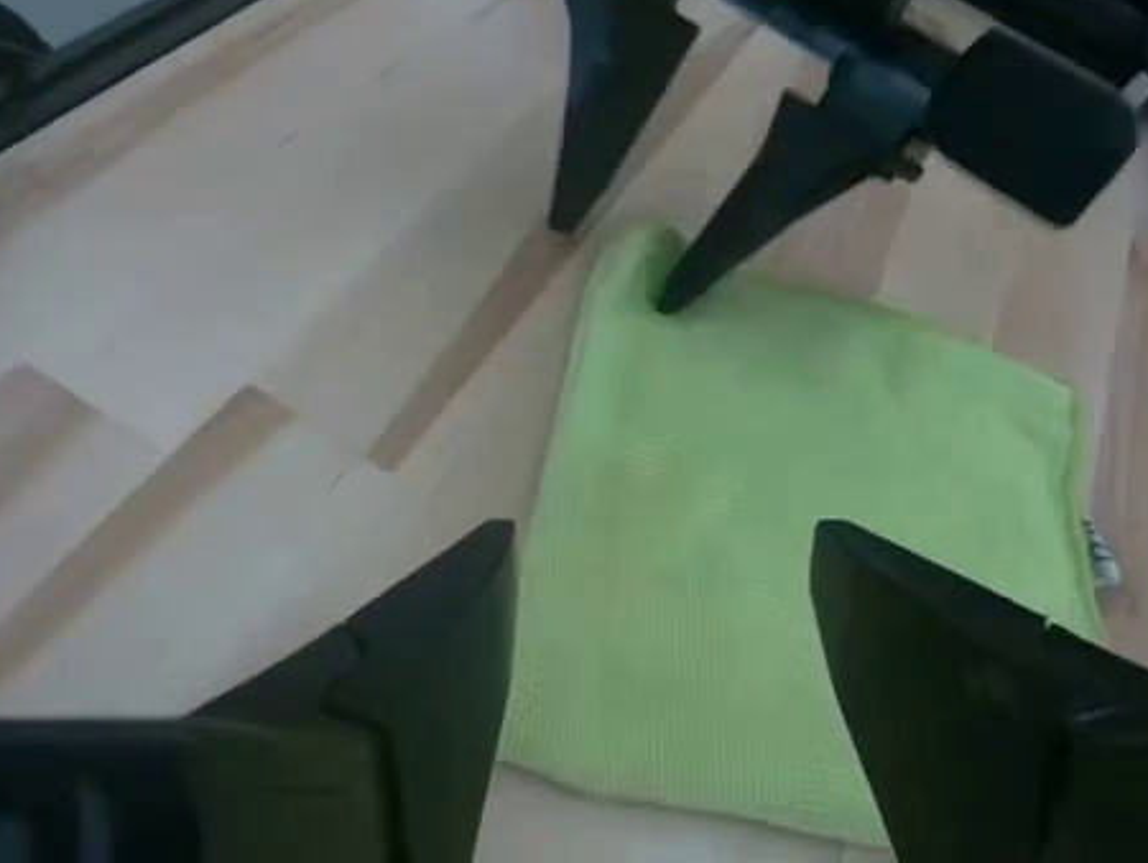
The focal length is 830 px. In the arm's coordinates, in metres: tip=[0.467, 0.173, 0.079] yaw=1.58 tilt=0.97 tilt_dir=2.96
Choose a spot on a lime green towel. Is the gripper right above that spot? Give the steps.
Lime green towel: pixel (779, 412)
Going straight down, the gripper lands at: (527, 711)
Offset right in the picture ≈ 0.071 m
Offset up in the picture ≈ 0.089 m
Picture right, in the arm's axes = (cos(yaw), sin(yaw)) = (cos(1.58), sin(1.58)) = (-0.009, 1.000)
Picture up, in the arm's axes = (-sin(yaw), cos(yaw)) = (-1.000, -0.009)
Move = offset right · picture right + offset up · picture up = 0.071 · (-0.009, 1.000) + 0.089 · (-1.000, -0.009) = (-0.090, 0.070) m
Goal = tip + move = (0.467, 0.173) + (-0.090, 0.070) = (0.377, 0.243) m
Length of the move = √((-0.090)² + 0.070²) = 0.114 m
Lined up (within 0.02 m)? 0.114 ≥ 0.02, so no
